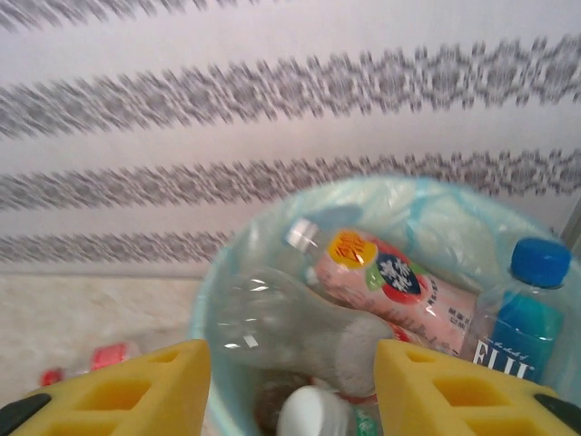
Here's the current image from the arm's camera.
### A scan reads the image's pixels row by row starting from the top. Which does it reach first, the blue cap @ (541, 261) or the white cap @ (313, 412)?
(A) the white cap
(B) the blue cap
B

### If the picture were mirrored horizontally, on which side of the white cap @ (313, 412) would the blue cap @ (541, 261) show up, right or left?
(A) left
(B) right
A

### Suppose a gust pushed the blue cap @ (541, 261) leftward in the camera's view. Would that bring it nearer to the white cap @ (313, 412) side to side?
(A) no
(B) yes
B

